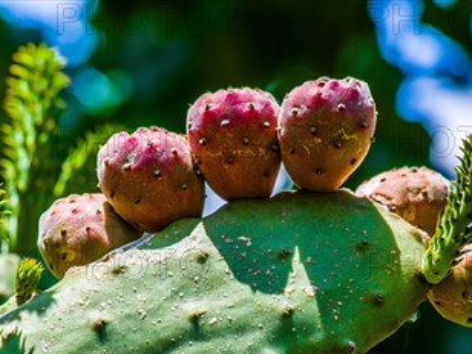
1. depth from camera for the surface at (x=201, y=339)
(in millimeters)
998
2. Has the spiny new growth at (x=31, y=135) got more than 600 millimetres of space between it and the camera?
yes
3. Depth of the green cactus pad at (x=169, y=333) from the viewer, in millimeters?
999
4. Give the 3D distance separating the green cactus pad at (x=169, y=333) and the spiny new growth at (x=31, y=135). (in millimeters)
355
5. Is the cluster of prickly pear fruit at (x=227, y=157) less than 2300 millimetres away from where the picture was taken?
yes
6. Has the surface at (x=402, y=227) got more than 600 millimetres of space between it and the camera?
yes
